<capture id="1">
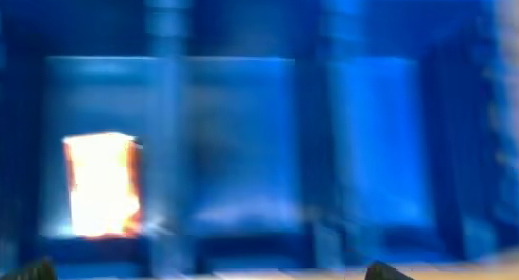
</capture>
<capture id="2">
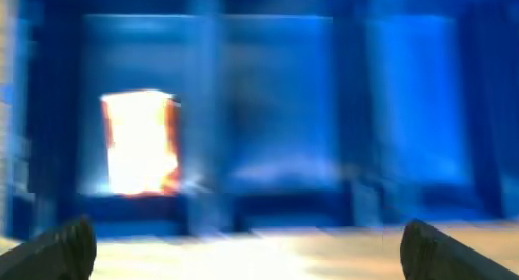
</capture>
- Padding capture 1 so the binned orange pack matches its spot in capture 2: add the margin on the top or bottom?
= bottom
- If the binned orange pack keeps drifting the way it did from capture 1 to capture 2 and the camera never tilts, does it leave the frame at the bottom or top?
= top
